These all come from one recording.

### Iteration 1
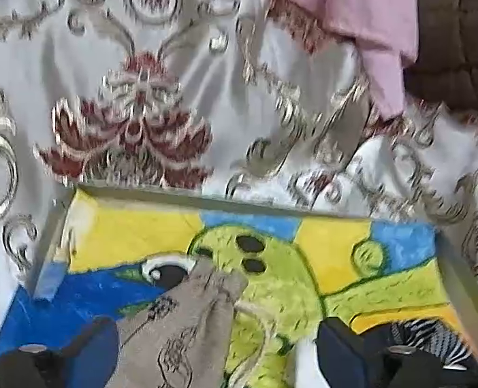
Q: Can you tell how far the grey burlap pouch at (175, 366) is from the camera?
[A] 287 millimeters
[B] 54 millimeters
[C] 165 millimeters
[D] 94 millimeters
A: [A]

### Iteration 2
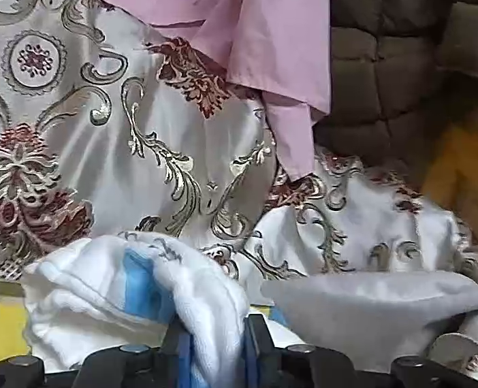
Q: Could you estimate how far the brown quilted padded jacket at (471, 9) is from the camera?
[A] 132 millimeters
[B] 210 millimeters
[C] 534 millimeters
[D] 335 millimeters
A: [C]
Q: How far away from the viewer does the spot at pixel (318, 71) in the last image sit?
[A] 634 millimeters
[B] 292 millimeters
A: [A]
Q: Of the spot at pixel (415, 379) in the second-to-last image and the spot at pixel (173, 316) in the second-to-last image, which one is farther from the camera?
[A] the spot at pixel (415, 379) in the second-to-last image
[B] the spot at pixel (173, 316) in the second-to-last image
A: [B]

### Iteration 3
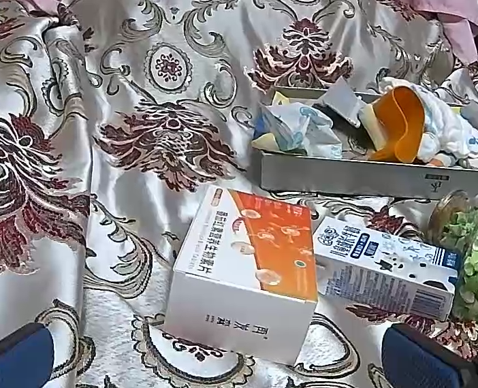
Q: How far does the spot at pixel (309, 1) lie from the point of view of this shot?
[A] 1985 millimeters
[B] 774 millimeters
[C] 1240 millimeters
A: [B]
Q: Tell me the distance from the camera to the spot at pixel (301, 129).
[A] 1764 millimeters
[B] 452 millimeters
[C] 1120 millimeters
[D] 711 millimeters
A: [B]
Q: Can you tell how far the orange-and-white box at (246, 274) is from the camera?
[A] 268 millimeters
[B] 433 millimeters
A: [A]
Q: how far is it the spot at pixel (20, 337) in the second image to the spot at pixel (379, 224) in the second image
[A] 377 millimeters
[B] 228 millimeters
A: [A]

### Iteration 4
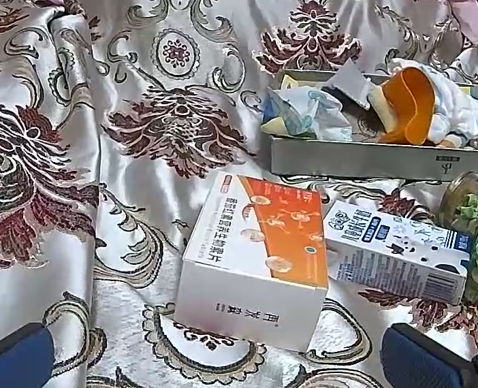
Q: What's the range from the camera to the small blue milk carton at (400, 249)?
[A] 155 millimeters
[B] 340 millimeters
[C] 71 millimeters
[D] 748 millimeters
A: [B]
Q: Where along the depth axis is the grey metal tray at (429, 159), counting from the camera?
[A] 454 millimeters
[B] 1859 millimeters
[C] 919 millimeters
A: [A]
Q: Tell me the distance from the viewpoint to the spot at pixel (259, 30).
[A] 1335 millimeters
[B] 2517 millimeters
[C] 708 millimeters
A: [C]
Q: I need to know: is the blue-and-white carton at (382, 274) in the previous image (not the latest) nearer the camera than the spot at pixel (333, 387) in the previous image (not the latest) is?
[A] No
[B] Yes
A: [A]
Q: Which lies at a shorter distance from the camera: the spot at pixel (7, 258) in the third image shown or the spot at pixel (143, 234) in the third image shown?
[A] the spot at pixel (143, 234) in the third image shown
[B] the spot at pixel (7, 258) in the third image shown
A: [B]
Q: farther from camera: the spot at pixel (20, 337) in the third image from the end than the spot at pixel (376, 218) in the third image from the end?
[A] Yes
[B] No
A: [B]
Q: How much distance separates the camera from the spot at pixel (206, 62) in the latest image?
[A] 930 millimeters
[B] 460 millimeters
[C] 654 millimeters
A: [C]
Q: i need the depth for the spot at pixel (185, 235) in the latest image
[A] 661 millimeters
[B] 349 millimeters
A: [B]
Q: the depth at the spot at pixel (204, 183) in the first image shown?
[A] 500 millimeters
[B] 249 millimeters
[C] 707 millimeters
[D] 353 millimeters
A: [A]
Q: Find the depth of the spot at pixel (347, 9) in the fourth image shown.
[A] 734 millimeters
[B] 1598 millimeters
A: [A]
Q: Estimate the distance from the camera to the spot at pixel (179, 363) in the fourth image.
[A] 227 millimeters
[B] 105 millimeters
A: [A]
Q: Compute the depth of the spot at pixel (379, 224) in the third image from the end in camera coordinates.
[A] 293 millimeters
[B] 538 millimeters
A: [B]
